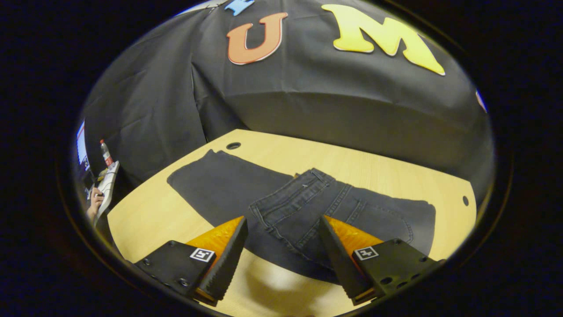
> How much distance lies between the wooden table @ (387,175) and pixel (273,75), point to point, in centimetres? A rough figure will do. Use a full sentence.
A straight line from the wooden table @ (387,175) to pixel (273,75) would be 48 centimetres long.
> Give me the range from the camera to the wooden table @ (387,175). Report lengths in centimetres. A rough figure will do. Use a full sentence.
From where the picture was taken, the wooden table @ (387,175) is about 27 centimetres away.
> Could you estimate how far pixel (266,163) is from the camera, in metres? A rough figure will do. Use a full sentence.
From the viewpoint of this photo, pixel (266,163) is 0.35 metres away.
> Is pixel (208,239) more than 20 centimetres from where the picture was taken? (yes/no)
no
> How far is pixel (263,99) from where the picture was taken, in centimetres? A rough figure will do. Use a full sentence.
The camera sees pixel (263,99) at a depth of 46 centimetres.
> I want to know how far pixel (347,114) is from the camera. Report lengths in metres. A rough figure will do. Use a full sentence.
Looking through the camera, pixel (347,114) is about 0.34 metres away.
